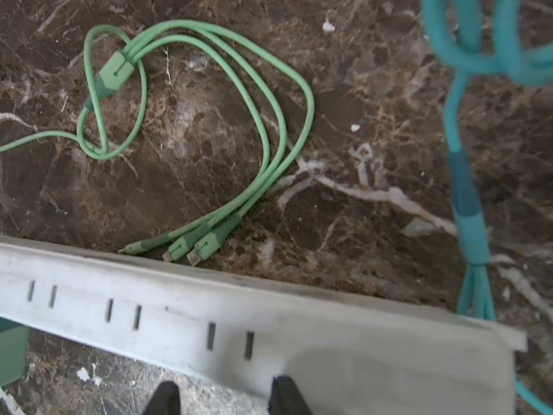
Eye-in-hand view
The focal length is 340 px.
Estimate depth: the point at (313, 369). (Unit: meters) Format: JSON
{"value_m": 0.092}
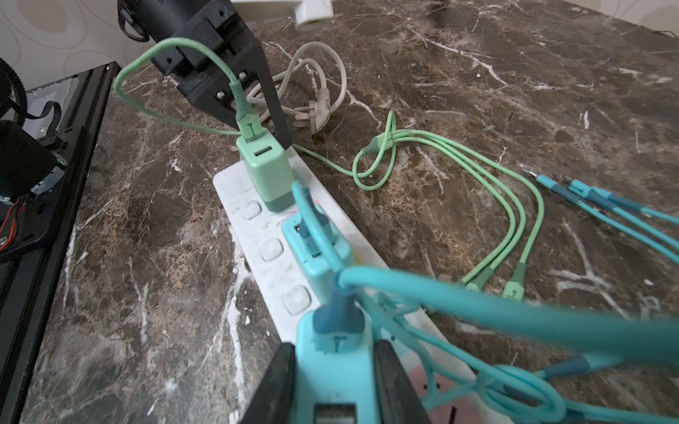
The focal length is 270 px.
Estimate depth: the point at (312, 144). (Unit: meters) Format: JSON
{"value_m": 0.299}
